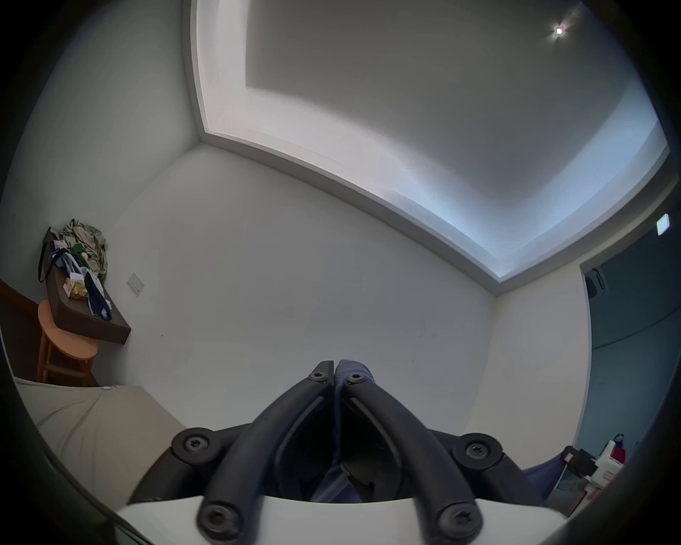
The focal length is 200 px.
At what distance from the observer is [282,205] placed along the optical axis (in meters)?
1.335

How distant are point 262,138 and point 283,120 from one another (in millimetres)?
259

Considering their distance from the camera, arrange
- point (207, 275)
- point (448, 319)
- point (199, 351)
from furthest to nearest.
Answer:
point (448, 319) > point (207, 275) > point (199, 351)

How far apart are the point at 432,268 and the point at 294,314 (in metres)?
0.993

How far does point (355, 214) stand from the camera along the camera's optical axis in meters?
1.413

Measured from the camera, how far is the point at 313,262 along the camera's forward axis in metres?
1.214

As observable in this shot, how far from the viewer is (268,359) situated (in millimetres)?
958

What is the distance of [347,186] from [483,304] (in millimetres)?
1394

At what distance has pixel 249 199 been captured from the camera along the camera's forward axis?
1.308m

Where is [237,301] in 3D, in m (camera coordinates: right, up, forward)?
(-0.581, -0.158, 1.041)

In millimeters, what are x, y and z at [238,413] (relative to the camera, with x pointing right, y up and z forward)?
(-543, -742, 812)

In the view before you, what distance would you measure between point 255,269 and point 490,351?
1.800 m

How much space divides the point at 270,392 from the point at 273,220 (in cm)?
104.5

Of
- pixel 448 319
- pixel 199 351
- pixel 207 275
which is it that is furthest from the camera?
pixel 448 319

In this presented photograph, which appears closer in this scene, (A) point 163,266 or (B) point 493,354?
(A) point 163,266

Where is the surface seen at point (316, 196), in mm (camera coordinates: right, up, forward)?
(-176, 568, 1414)

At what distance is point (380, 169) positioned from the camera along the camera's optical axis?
55.30 inches

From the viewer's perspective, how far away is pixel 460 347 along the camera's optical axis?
117.9 centimetres

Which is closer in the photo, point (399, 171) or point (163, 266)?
point (163, 266)

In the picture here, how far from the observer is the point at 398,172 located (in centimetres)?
137.0

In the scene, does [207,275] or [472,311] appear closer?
[207,275]

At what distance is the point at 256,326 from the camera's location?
1013mm

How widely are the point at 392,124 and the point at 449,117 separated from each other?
1.250 ft
